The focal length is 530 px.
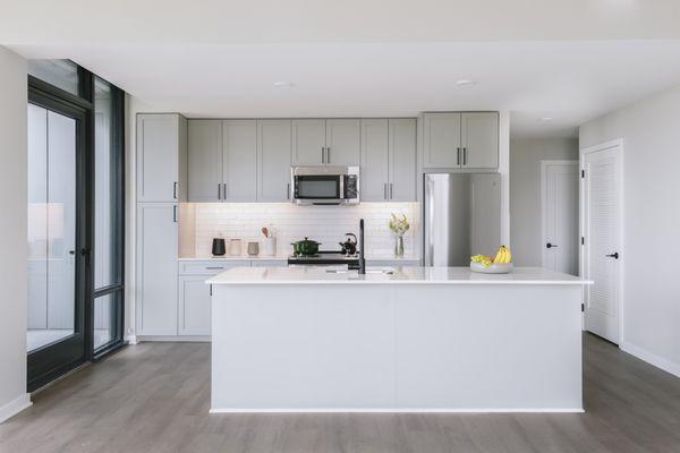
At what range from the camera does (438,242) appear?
538 cm

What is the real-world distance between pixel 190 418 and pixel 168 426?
0.57 feet

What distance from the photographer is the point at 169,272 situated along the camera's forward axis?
5629 mm

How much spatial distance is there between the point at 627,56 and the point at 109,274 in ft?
16.0

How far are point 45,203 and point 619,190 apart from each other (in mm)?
5267

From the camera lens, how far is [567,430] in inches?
128

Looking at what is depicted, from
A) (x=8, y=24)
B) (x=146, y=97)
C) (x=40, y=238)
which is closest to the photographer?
(x=8, y=24)

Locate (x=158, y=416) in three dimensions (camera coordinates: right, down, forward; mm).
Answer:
(-1194, 1246, 3502)

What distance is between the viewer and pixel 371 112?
5586 mm

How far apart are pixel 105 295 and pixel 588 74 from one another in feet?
15.5

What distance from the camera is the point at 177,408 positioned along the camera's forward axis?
366 cm

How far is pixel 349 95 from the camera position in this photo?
482 centimetres

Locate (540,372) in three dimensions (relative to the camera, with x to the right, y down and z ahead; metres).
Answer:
(1.35, 0.98, 3.59)

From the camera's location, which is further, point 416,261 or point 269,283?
point 416,261

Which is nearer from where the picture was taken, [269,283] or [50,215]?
[269,283]

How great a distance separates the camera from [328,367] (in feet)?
11.9

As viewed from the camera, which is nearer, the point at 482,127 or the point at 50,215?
the point at 50,215

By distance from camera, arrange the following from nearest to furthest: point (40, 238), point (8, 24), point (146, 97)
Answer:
point (8, 24)
point (40, 238)
point (146, 97)

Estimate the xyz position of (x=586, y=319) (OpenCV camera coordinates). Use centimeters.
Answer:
(287, 109, 622)

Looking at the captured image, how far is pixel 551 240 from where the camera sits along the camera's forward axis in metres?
7.28

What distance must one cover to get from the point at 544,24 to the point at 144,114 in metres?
4.04

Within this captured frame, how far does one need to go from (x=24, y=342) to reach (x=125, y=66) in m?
2.07

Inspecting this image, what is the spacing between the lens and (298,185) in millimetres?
5793
